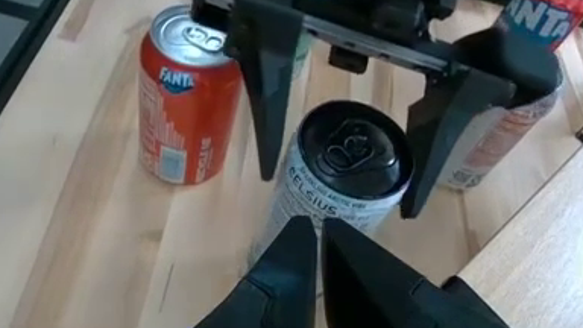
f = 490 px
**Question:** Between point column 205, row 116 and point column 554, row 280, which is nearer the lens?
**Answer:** point column 554, row 280

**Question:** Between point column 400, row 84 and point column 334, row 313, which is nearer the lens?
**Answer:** point column 334, row 313

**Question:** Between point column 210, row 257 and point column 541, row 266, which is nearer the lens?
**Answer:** point column 541, row 266

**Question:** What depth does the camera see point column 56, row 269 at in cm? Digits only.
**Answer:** 31.0

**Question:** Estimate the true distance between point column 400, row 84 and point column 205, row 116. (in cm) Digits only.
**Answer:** 25.4

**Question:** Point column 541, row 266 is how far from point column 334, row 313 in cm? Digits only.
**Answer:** 16.3

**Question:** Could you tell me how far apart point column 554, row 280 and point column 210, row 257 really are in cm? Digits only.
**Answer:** 21.1

